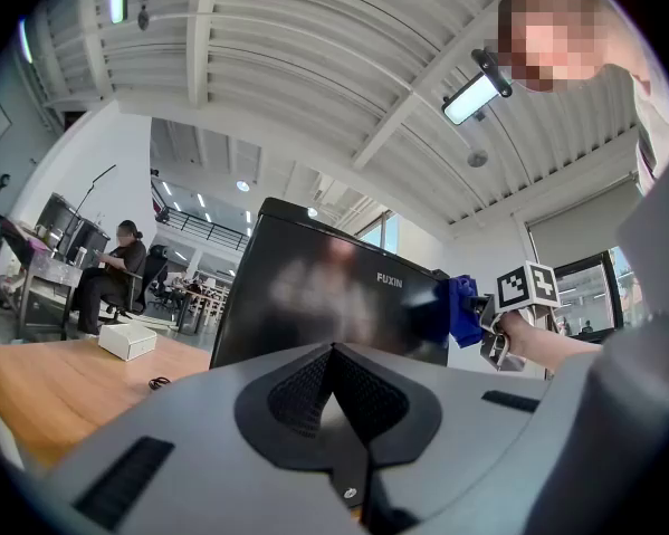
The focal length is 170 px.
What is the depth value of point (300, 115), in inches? 52.9 inches.
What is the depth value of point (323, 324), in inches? 7.9 inches.
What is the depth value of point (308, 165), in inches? 66.0 inches.
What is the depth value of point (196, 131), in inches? 119.1 inches.
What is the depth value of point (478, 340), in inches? 10.7 inches.
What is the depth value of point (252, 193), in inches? 198.2 inches.
